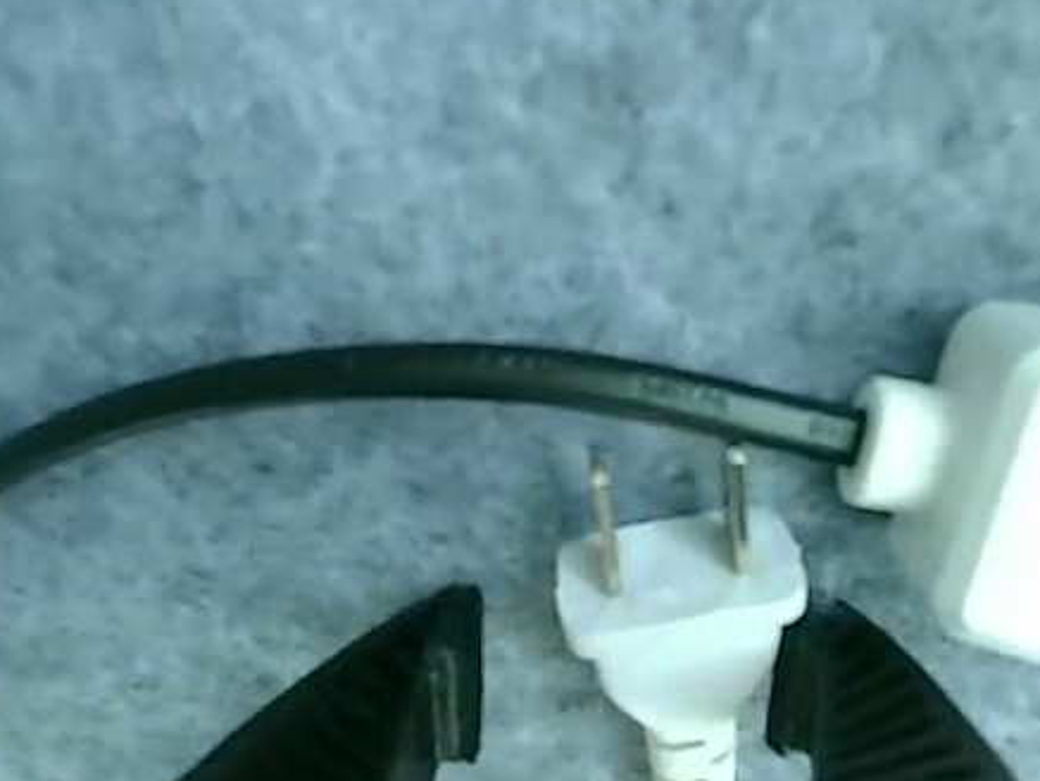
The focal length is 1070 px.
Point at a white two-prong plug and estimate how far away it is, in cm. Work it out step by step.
Position in the image: (677, 605)
Edges: (570, 644), (781, 629)
Span in the image = sqrt((781 - 570)^2 + (644 - 629)^2) = 212 px
True span ≈ 2.1 cm
Depth = focal length * true span / span in the image = 1070 * 2.1 / 212 = 10.6 cm
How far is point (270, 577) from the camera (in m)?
0.115
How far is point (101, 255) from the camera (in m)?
0.097
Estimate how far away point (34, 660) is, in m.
0.122
